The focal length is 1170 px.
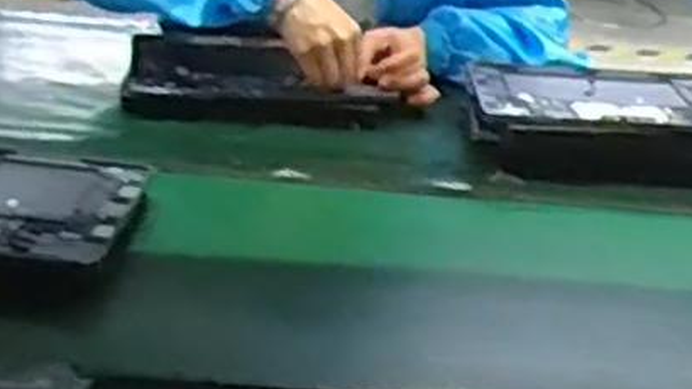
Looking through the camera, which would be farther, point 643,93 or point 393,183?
point 643,93

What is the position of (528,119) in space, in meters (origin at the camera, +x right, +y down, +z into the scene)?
(0.162, -0.067, 1.029)

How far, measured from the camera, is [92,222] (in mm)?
869

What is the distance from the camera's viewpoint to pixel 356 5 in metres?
1.32

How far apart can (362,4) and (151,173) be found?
44.5 centimetres

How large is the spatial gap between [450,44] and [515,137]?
0.844 ft

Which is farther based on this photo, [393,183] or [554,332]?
[393,183]

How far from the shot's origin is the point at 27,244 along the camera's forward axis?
842 mm

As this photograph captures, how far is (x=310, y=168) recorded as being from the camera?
1.03 metres

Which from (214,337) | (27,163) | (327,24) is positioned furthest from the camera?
(327,24)

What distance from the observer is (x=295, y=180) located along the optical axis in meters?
1.01

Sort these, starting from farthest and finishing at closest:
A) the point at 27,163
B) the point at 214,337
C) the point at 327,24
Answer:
1. the point at 327,24
2. the point at 27,163
3. the point at 214,337

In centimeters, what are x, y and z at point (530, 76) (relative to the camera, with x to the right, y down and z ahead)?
(18.5, -11.8, 116.4)

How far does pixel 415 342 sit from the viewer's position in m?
0.84

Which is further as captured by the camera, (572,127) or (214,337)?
(572,127)

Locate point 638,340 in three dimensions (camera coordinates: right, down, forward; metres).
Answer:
(0.221, 0.110, 0.875)

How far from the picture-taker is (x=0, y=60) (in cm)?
119.8

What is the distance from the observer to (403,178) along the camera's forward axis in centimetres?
104.6

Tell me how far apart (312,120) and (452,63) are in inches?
8.32

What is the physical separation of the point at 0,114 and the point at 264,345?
40.9 cm

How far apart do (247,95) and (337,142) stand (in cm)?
10.2

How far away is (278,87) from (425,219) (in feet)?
0.74

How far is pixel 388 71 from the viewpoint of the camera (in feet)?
3.73
